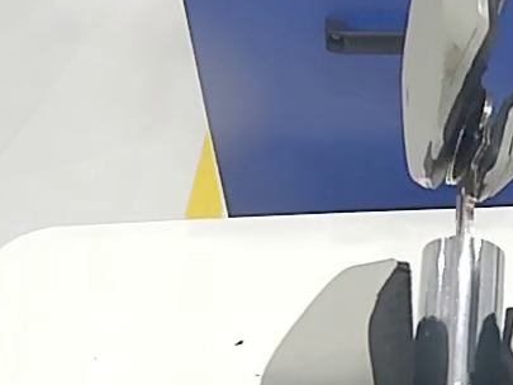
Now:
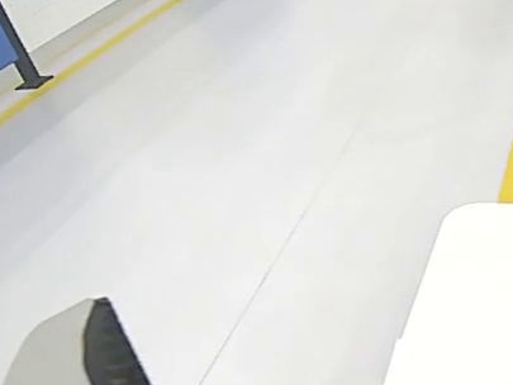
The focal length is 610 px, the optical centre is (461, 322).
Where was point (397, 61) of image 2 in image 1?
[58, 75]
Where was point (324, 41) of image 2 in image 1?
out of view
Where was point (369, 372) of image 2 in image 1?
out of view
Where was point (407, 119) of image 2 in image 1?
[69, 141]
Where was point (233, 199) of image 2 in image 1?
out of view
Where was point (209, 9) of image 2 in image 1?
out of view
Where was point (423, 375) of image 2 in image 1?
out of view
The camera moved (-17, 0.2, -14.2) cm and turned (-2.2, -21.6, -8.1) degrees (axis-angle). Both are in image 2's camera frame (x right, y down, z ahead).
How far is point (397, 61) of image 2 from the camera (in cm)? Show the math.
In image 1: (58, 75)
Lens distortion: too large to triangulate
Depth ≈ 272.3 cm
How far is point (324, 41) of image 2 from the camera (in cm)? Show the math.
In image 1: out of view, so can't triangulate
Depth ≈ 299.5 cm
